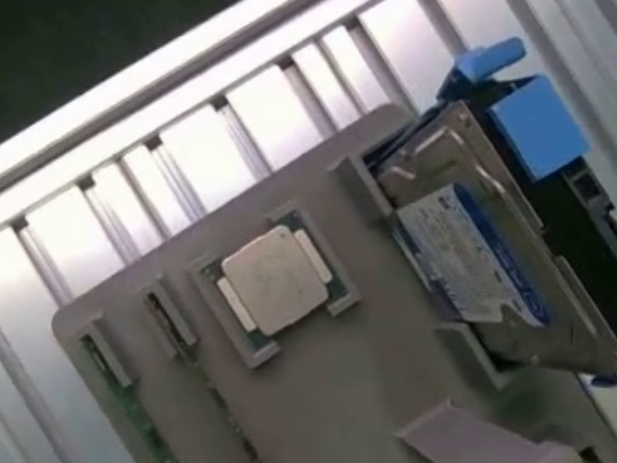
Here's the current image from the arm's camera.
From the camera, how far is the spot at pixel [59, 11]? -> 121.6 cm.
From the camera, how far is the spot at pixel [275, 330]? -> 34.3 cm.
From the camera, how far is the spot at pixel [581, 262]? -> 22.3 cm.
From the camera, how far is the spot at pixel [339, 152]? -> 37.0 cm.
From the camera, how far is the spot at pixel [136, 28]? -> 122.9 cm.
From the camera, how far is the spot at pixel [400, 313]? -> 36.5 cm.
